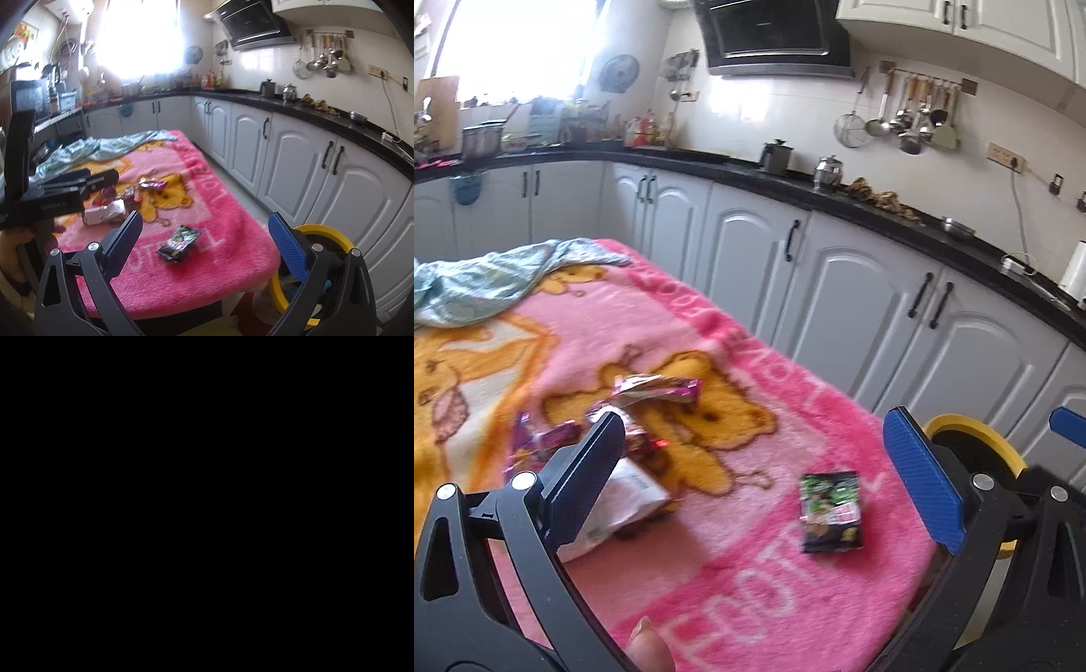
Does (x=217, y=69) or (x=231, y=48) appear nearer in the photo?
(x=231, y=48)

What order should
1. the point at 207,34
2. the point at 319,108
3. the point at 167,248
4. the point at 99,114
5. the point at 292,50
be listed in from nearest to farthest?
the point at 167,248, the point at 319,108, the point at 292,50, the point at 99,114, the point at 207,34

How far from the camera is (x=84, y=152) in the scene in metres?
0.536

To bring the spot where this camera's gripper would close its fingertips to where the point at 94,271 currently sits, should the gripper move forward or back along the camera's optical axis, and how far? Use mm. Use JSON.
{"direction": "back", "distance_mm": 81}

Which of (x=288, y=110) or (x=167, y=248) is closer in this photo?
(x=167, y=248)

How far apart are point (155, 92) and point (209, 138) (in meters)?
1.011

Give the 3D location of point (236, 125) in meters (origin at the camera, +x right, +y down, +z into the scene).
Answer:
(0.223, -0.326, 1.109)

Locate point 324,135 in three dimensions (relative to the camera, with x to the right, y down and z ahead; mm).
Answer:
(501, -148, 521)

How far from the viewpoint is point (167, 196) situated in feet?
1.243

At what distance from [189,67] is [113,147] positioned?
1.983 metres

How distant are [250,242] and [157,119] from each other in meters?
1.714

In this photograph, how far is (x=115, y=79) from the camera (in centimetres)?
162.1

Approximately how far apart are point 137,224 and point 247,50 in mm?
1989

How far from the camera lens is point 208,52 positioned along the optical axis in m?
1.964

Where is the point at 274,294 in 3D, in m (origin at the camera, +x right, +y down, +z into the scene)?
(0.123, 0.223, 0.199)

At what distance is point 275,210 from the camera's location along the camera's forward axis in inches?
36.05

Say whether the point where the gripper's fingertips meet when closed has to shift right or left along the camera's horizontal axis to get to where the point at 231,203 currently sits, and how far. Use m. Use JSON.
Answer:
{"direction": "right", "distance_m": 0.057}

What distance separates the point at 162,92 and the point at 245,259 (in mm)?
1972

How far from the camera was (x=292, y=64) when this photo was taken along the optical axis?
0.993 m

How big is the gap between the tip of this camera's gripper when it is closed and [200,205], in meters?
0.231

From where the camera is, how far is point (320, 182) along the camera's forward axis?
584 mm

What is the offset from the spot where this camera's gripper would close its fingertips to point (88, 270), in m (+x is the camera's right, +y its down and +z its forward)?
(-0.056, 0.010, -0.082)

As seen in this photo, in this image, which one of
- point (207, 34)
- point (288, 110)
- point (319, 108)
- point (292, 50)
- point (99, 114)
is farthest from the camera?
point (207, 34)

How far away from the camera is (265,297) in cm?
27.3

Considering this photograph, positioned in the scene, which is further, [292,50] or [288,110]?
[292,50]

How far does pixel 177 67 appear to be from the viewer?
1.935m

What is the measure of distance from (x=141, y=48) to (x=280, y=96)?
1907mm
